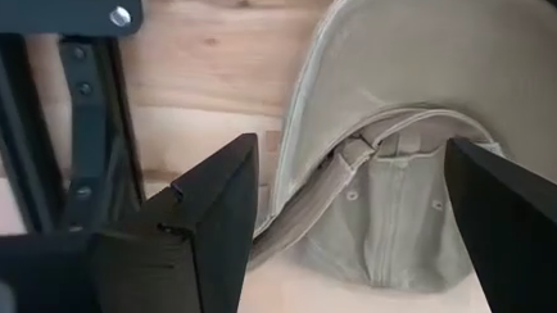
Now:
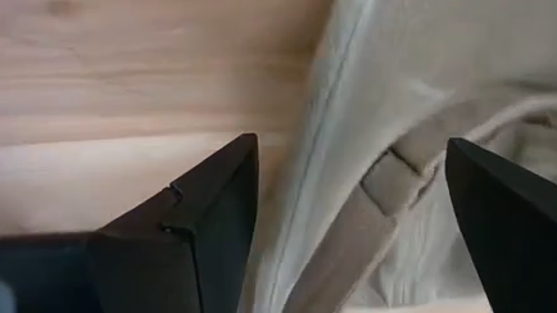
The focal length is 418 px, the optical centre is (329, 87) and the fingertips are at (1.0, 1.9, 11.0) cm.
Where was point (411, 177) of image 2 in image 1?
[366, 148]
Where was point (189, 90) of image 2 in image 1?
[257, 88]
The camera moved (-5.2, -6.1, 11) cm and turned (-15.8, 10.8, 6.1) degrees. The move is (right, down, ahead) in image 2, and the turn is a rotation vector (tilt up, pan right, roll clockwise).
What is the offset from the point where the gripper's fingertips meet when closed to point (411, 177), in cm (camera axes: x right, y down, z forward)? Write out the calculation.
Match in image 1: (366, 148)
Lens distortion: small
With the camera's turn undone = (366, 148) rotated by (15.8, -10.8, -6.1) degrees = (287, 32)
Parallax in y = 32 − 177 = -145 px
Pixels from centre = 32 − 87 = -55 px
Depth = (focal length × move down − pixels from centre × move ahead) ÷ parallax = (418 × (-6.1) − (-55) × 11) ÷ (-145) = (-2549.8 − (-605)) ÷ (-145) = -1944.8 ÷ (-145) = 13.4 cm
Right of the camera = (x − centre x) × depth ÷ focal length = (411 − 329) × 13.4 ÷ 418 = 2.6 cm
Down from the camera = (y − centre y) × depth ÷ focal length = (177 − 87) × 13.4 ÷ 418 = 2.9 cm
From the fingertips = (right, down, depth) − fingertips = (2.6, 2.9, 13.4) − (1.0, 1.9, 11.0) = (1.6, 1.0, 2.4) cm
Between the fingers? no
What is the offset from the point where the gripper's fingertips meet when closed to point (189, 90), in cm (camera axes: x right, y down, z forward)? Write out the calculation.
Match in image 1: (257, 88)
Lens distortion: small
With the camera's turn undone = (257, 88) rotated by (15.8, -10.8, -6.1) degrees = (161, -20)
Parallax in y = -20 − 90 = -110 px
Pixels from centre = -20 − 87 = -107 px
Depth = (focal length × move down − pixels from centre × move ahead) ÷ parallax = (418 × (-6.1) − (-107) × 11) ÷ (-110) = (-2549.8 − (-1177)) ÷ (-110) = -1372.8 ÷ (-110) = 12.5 cm
Right of the camera = (x − centre x) × depth ÷ focal length = (189 − 329) × 12.5 ÷ 418 = -4.2 cm
Down from the camera = (y − centre y) × depth ÷ focal length = (90 − 87) × 12.5 ÷ 418 = 0.1 cm
From the fingertips = (right, down, depth) − fingertips = (-4.2, 0.1, 12.5) − (1.0, 1.9, 11.0) = (-5.2, -1.8, 1.5) cm
Between the fingers? no
